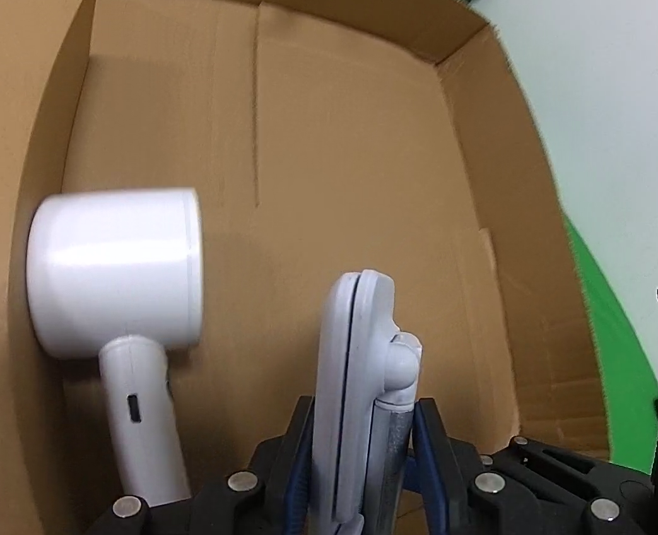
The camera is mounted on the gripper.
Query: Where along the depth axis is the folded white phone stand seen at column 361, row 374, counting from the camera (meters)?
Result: ~0.092 m
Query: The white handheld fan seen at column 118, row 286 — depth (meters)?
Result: ~0.103 m
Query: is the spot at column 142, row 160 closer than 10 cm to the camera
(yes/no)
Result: no
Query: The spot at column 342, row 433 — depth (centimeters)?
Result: ~9.1 cm
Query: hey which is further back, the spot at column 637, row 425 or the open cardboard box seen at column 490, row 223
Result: the spot at column 637, row 425
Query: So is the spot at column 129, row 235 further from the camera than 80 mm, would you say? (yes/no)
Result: yes
